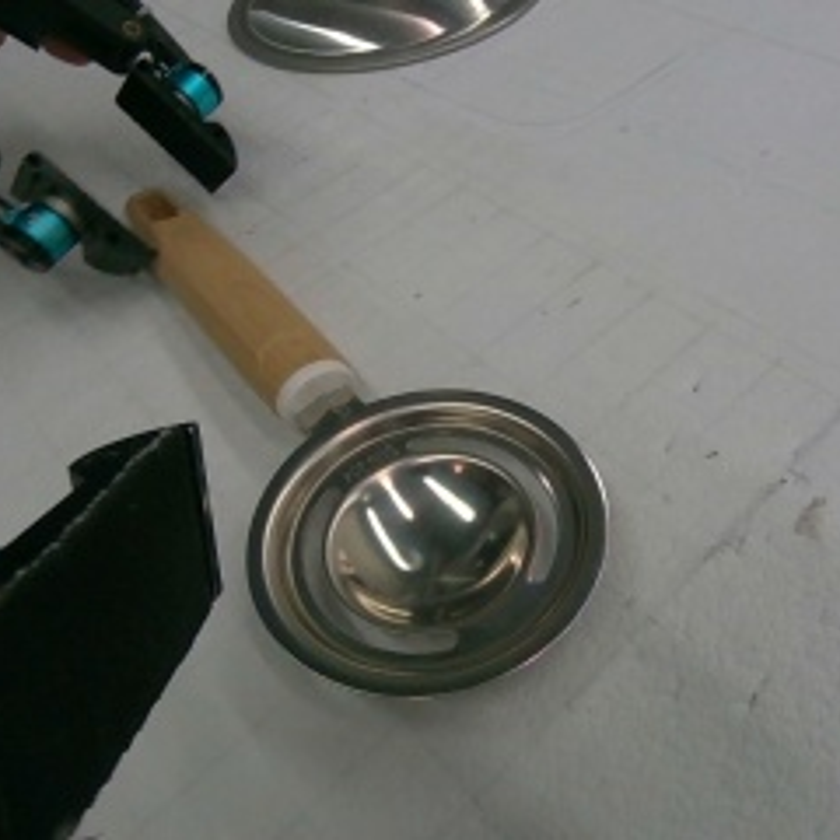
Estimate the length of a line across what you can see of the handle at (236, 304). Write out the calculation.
Physical span: about 2.1 cm
Edges: (207, 332), (266, 277)
Span in pixels = sqrt((266 - 207)^2 + (332 - 277)^2) = 81 px
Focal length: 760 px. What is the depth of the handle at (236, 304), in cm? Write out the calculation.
Depth = focal length * physical span / span in pixels = 760 * 2.1 / 81 = 19.7 cm
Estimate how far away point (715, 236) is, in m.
0.217
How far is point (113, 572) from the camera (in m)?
0.069
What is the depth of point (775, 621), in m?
0.147
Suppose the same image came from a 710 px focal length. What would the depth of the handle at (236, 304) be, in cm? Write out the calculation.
Depth = focal length * physical span / span in pixels = 710 * 2.1 / 81 = 18.4 cm
